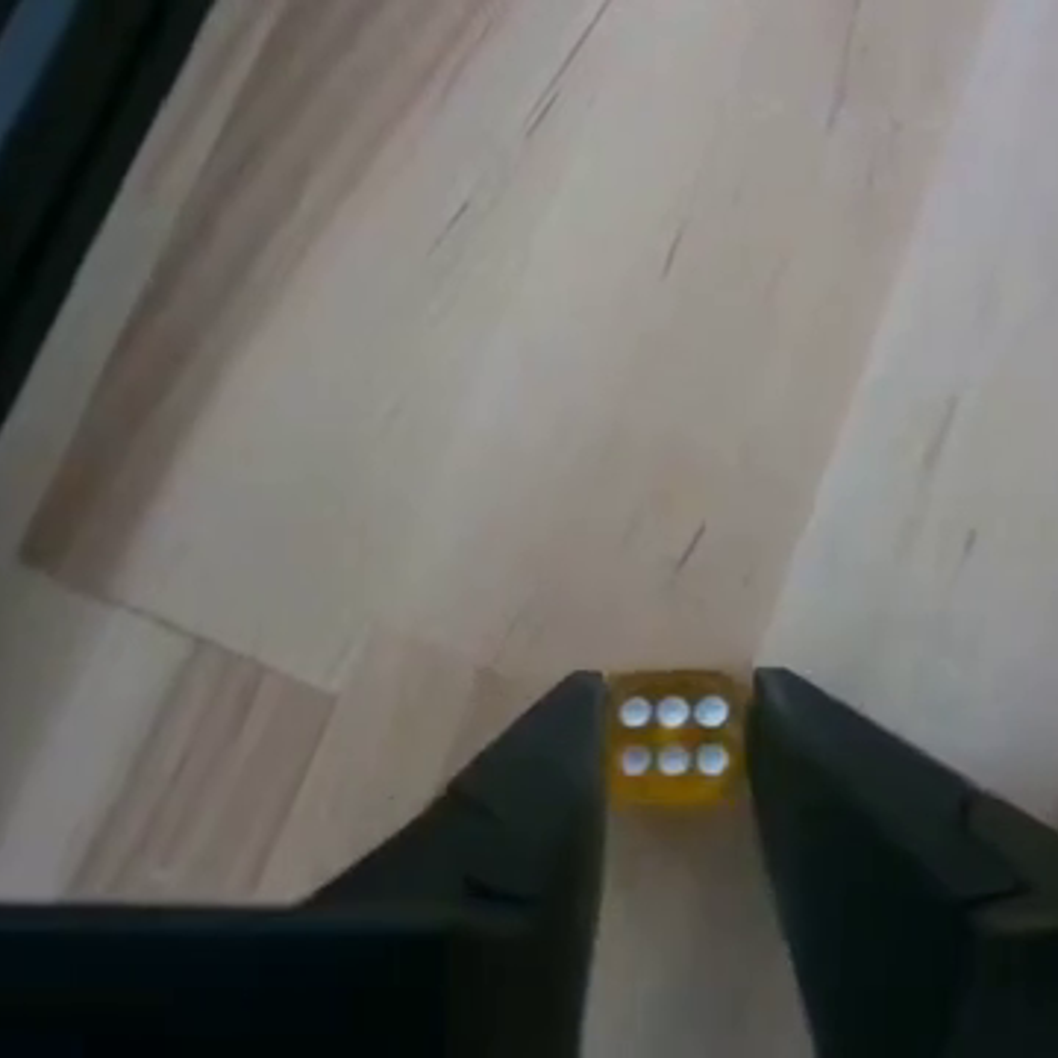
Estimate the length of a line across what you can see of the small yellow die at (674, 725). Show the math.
True span ≈ 1.4 cm
Opposite edges: (674, 671), (674, 806)
Span in pixels = 806 - 671 = 135 px
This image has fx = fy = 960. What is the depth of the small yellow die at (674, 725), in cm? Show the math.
Distance from the camera = focal length · true span / span in pixels = 960 · 1.4 / 135 = 10.0 cm
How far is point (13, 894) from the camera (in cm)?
10.6
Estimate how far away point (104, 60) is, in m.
0.112
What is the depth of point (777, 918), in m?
0.104
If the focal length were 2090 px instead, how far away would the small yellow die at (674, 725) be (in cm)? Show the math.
Distance from the camera = focal length · true span / span in pixels = 2090 · 1.4 / 135 = 21.7 cm
